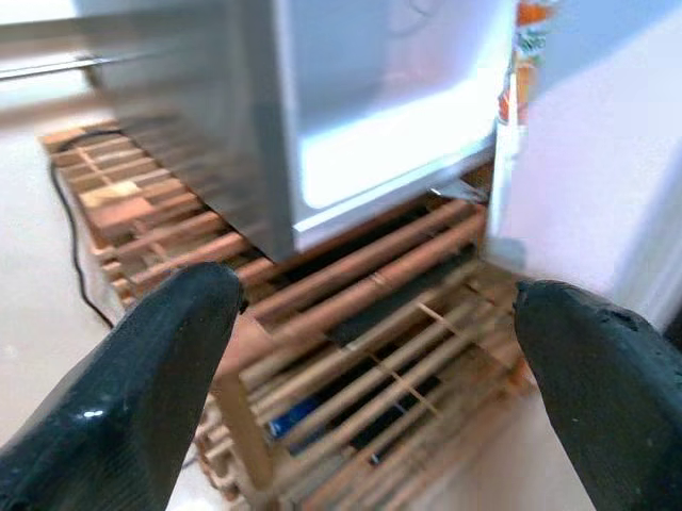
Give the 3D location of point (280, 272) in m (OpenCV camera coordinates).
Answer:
(-0.045, 0.018, 0.349)

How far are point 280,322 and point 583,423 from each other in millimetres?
249

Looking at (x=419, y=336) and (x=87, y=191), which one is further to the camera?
(x=419, y=336)

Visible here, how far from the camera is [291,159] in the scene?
0.947 feet

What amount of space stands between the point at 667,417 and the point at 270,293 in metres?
0.297

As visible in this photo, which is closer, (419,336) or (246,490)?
(246,490)

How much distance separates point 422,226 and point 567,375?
0.974ft

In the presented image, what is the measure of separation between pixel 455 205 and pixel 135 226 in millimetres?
291

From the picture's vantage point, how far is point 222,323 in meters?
0.092

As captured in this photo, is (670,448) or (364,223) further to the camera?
(364,223)

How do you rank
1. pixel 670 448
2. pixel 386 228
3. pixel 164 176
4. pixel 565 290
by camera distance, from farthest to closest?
pixel 164 176 → pixel 386 228 → pixel 565 290 → pixel 670 448

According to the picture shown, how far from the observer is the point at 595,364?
7.5 cm

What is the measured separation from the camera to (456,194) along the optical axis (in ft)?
1.295

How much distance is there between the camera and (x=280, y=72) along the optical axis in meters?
0.248

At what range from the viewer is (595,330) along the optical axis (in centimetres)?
7.4

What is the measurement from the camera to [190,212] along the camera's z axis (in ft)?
1.392

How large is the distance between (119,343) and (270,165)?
25.3 centimetres

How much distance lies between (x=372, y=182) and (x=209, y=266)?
0.881ft

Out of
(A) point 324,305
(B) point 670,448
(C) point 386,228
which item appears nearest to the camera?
(B) point 670,448

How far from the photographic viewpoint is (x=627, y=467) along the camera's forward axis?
69 mm

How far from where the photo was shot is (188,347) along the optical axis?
0.241 feet

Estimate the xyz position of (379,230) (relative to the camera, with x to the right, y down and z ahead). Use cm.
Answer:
(3.8, -1.7, 38.0)

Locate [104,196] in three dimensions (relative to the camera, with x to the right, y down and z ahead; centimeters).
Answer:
(-22.8, -5.3, 42.8)
